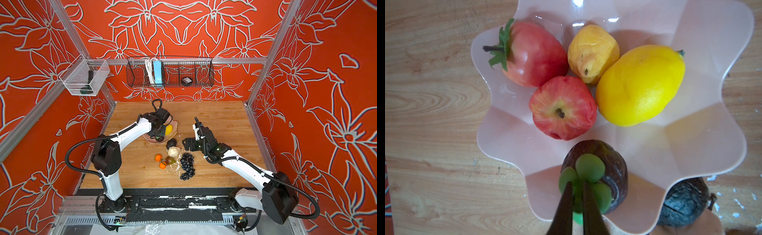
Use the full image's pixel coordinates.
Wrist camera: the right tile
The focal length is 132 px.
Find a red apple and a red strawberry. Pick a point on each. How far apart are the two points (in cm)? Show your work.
Red apple: at (562, 107), depth ≈ 11.9 cm
Red strawberry: at (536, 54), depth ≈ 12.1 cm
Gap across the image ≈ 5.1 cm
Depth gap = 12.1 - 11.9 = 0.2 cm
Straight-line distance = √(gap across the image² + depth gap²) = √(5.1² + 0.2²) = 5.1 cm
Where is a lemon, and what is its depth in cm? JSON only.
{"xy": [639, 87], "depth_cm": 10.8}
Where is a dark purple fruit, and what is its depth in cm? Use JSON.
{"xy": [615, 162], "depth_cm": 10.8}
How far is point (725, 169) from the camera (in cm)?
10.3
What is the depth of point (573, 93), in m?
0.12
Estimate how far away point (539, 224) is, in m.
0.21
